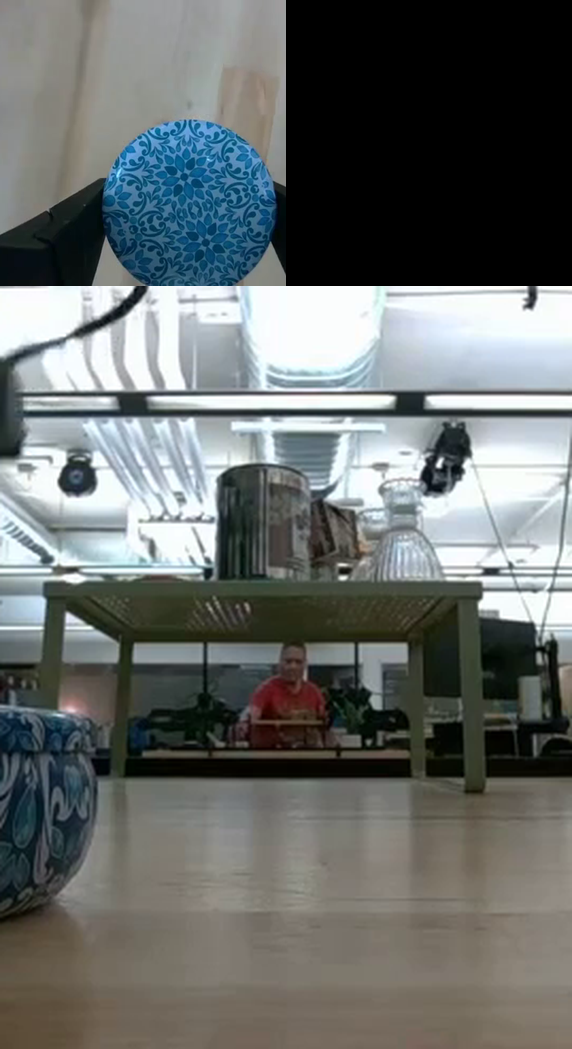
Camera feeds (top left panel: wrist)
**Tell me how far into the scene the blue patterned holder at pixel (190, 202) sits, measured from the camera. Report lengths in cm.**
8.9

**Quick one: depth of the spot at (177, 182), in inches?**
3.6

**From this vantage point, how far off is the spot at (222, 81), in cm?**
19.6

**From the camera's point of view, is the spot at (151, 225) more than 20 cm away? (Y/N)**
N.

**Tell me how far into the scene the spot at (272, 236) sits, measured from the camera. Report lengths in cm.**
8.8

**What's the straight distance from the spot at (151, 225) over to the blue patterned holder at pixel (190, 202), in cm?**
1.6

